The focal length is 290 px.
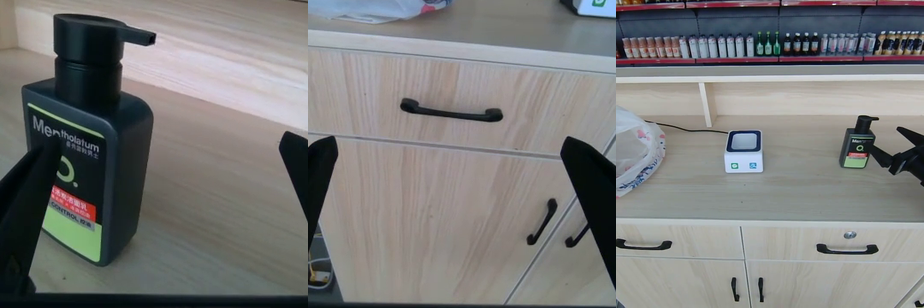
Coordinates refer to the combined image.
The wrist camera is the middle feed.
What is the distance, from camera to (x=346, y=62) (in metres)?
0.33

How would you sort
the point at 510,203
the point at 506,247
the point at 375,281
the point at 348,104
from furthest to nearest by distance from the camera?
1. the point at 375,281
2. the point at 506,247
3. the point at 510,203
4. the point at 348,104

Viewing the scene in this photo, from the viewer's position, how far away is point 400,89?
353 mm

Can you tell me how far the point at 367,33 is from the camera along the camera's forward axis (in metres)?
0.31

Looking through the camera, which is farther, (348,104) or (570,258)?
(570,258)

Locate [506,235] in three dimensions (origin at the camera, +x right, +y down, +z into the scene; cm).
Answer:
(8.7, 16.5, 58.8)

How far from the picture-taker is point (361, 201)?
51.1cm

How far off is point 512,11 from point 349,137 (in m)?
0.29

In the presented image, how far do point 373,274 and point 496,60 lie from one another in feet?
1.97

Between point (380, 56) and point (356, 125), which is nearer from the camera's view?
point (380, 56)

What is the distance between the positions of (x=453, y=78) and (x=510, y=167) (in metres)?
0.18

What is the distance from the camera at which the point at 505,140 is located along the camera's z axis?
0.42 m

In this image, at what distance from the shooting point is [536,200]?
51.2 centimetres

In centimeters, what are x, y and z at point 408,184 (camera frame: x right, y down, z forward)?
(-9.1, 5.3, 48.0)

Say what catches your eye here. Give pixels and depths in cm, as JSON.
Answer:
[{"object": "drawer handle", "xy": [451, 112], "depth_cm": 35.9}]

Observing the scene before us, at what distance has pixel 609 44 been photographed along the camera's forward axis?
365mm

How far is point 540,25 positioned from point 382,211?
1.322 feet

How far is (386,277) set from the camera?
69.7 cm
